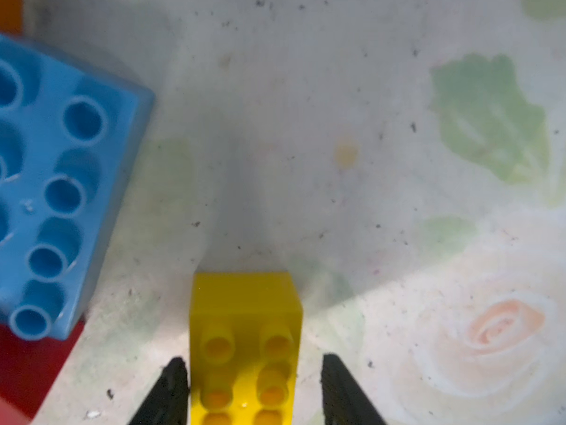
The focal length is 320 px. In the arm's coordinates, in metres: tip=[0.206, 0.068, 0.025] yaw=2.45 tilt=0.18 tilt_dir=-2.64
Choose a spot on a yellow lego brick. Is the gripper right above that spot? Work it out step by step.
Yellow lego brick: pixel (244, 388)
Going straight down, the gripper lands at: (249, 368)
Gap right in the picture ~ -0.001 m
Gap up in the picture ~ 0.000 m
Picture right, in the arm's axes = (cos(yaw), sin(yaw)) = (cos(2.45), sin(2.45)) = (-0.770, 0.638)
Picture up, in the arm's axes = (-sin(yaw), cos(yaw)) = (-0.638, -0.770)
Move = gap right * picture right + gap up * picture up = -0.001 * (-0.770, 0.638) + 0.000 * (-0.638, -0.770) = (0.001, -0.001) m
New position = tip + move = (0.206, 0.068) + (0.001, -0.001) = (0.207, 0.067) m
Length of the move = sqrt(0.001**2 + (-0.001)**2) = 0.001 m
Lined up (within 0.02 m)? 0.001 < 0.02, so yes
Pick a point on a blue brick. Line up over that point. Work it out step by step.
Blue brick: pixel (53, 126)
Going straight down, the gripper lands at: (249, 368)
Gap right in the picture ~ -0.043 m
Gap up in the picture ~ 0.067 m
Picture right, in the arm's axes = (cos(yaw), sin(yaw)) = (cos(2.45), sin(2.45)) = (-0.770, 0.638)
Picture up, in the arm's axes = (-sin(yaw), cos(yaw)) = (-0.638, -0.770)
Move = gap right * picture right + gap up * picture up = -0.043 * (-0.770, 0.638) + 0.067 * (-0.638, -0.770) = (-0.010, -0.079) m
New position = tip + move = (0.206, 0.068) + (-0.010, -0.079) = (0.196, -0.011) m
Length of the move = sqrt((-0.010)**2 + (-0.079)**2) = 0.080 m
Lined up to begin with (within 0.02 m)? 0.080 >= 0.02, so no
